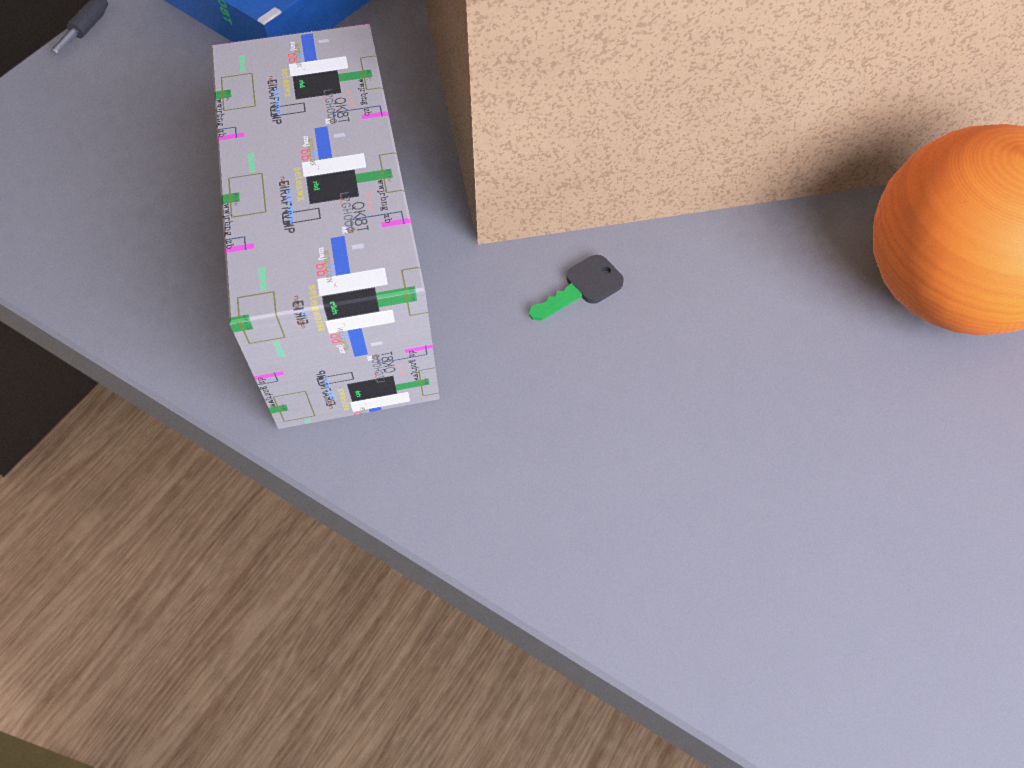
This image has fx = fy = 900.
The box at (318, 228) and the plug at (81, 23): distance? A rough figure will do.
approx 25 cm
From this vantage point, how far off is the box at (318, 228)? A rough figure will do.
I'd estimate 30 cm.
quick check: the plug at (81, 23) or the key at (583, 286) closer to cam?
The key is closer to the camera.
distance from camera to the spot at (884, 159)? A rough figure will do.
Around 40 cm.
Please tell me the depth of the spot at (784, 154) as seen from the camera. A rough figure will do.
Estimated at 38 cm.
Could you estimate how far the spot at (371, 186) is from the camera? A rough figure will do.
It's roughly 31 cm from the lens.
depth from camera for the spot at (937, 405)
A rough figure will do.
Looks like 35 cm.
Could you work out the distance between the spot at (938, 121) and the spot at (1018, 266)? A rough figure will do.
approx 10 cm
